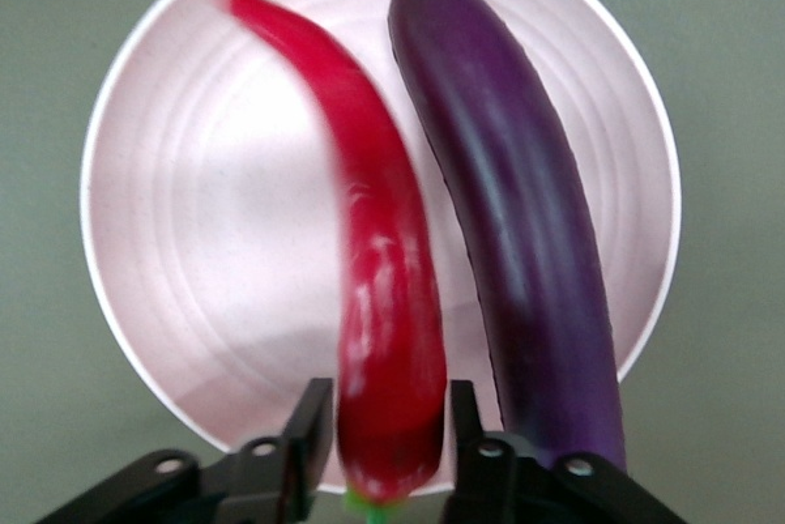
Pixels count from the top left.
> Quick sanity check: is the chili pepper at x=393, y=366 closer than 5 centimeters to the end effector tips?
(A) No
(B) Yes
(B) Yes
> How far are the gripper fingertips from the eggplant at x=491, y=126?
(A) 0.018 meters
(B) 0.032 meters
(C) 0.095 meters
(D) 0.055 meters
(C) 0.095 meters
